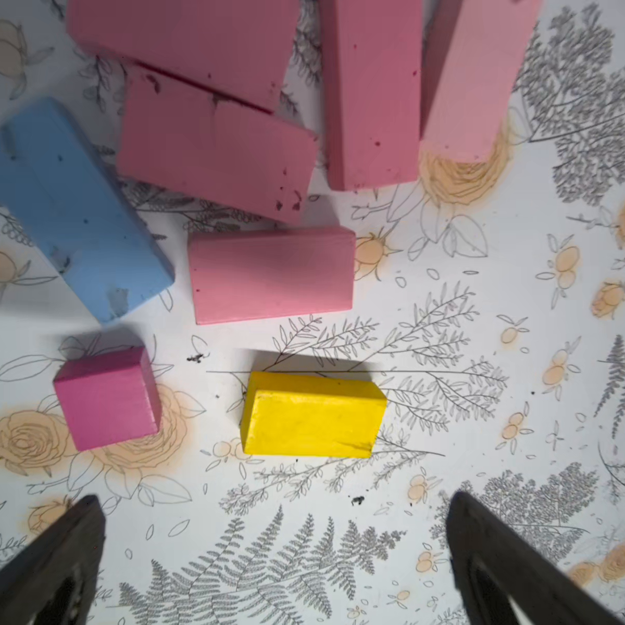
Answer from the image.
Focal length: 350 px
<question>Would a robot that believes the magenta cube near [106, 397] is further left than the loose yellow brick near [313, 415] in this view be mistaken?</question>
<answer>no</answer>
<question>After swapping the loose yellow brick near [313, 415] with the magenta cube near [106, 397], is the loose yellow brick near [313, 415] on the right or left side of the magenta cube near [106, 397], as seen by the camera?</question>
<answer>left</answer>
